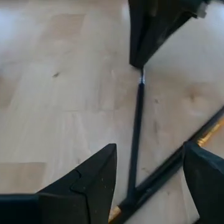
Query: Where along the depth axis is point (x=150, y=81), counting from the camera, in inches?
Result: roughly 7.2 in
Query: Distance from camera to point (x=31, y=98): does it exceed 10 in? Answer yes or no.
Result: no
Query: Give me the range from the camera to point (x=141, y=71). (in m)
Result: roughly 0.192 m
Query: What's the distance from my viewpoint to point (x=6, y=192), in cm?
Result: roughly 13.4 cm
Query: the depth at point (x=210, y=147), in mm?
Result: roughly 137 mm
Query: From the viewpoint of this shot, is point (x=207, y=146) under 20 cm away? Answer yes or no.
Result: yes
